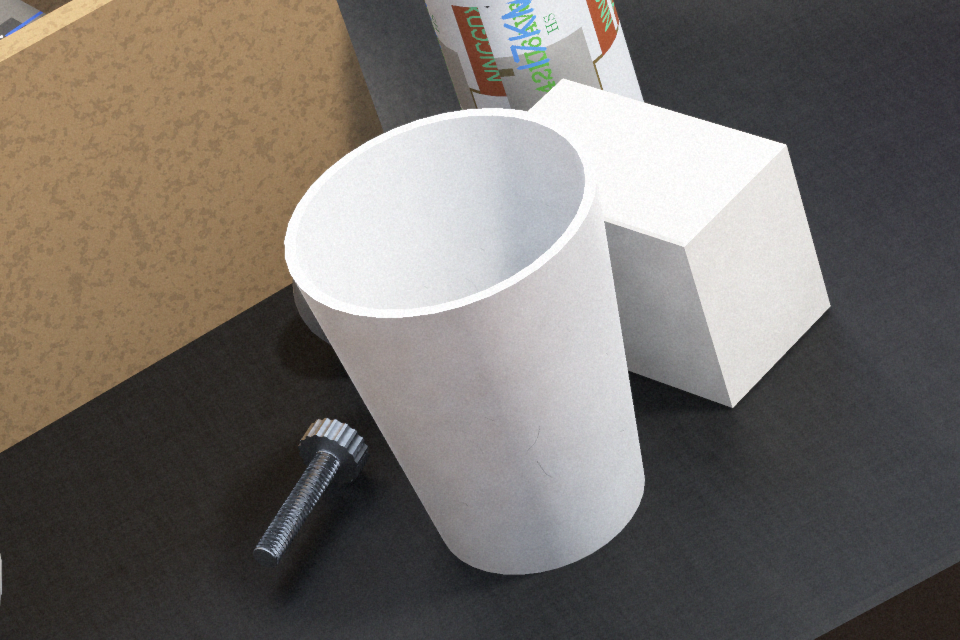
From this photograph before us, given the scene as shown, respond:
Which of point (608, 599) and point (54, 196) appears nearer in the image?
point (608, 599)

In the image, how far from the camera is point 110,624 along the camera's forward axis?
3.386 ft

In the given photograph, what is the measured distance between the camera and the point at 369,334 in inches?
36.98

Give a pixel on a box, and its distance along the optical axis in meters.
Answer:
(697, 241), 0.997 meters

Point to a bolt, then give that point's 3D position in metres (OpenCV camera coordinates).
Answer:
(325, 465), at (-0.044, 0.041, 1.040)

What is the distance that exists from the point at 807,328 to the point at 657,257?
64 mm

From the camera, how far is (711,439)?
3.358 feet

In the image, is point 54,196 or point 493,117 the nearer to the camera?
point 493,117

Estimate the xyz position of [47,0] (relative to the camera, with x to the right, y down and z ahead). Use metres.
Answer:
(-0.151, -0.112, 1.288)

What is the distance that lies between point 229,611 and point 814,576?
167mm

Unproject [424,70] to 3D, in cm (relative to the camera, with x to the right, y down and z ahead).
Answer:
(-1.8, -8.1, 119.8)

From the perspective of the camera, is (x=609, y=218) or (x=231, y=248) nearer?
(x=609, y=218)

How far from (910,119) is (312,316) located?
7.53 inches

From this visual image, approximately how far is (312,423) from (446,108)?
166 millimetres

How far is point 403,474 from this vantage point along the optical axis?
1.047 meters

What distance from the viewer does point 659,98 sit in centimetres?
115.2

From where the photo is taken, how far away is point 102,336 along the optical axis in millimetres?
1104

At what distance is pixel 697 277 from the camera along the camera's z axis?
1.002 m

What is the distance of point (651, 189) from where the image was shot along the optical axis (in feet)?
3.331
